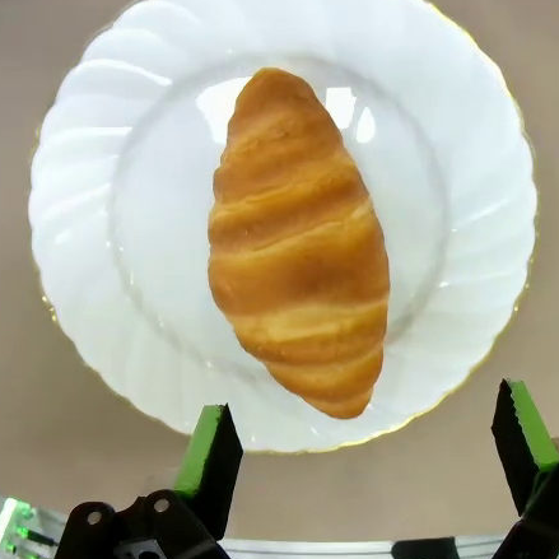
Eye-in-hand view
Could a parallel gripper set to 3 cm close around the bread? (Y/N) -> N
